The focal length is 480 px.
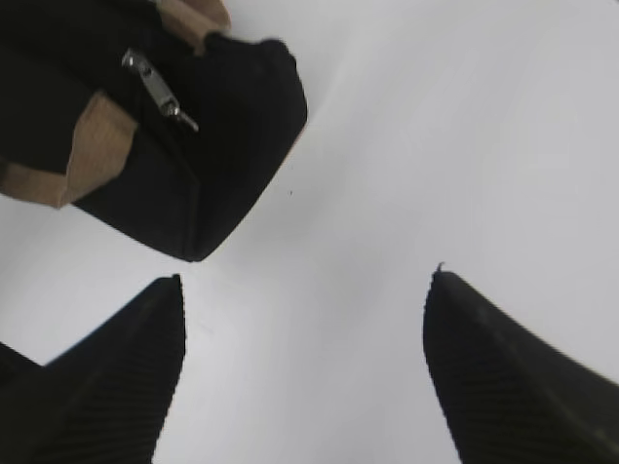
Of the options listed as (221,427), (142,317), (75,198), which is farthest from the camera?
(221,427)

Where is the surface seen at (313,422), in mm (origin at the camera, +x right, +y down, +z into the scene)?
(3, 161, 412)

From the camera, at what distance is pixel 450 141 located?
41.9 cm

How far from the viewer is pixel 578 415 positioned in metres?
0.065

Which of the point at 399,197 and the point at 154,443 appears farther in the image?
the point at 399,197

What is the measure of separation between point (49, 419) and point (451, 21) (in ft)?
1.444

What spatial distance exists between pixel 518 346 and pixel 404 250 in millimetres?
335

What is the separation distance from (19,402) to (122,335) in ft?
0.070

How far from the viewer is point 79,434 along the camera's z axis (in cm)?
6.9

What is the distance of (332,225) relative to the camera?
0.412 metres

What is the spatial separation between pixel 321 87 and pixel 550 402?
37.3cm

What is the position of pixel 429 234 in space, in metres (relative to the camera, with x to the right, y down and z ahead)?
(0.105, 0.002, 0.419)

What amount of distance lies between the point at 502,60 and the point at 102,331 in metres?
0.427

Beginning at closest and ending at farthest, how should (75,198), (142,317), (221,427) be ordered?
(142,317), (75,198), (221,427)

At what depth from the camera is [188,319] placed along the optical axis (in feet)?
1.323

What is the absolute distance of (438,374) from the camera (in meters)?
0.114

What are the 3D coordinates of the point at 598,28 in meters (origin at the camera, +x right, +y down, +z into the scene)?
(0.261, -0.184, 0.428)

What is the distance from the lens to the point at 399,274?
1.368ft

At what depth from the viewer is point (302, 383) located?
411mm

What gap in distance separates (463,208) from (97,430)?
0.388m

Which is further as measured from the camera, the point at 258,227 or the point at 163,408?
the point at 258,227

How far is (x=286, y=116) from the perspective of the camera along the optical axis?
334 mm

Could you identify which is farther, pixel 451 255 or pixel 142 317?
pixel 451 255
